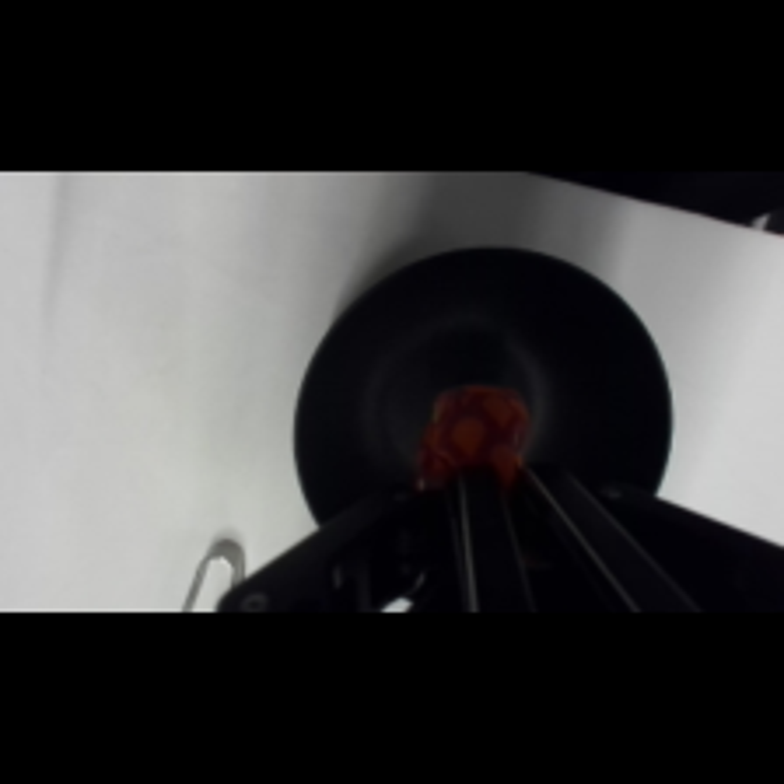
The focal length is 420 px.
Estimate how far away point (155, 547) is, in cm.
26.2
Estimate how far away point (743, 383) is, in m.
0.26
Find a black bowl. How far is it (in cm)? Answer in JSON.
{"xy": [593, 379], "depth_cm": 22.8}
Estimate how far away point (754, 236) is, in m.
0.24
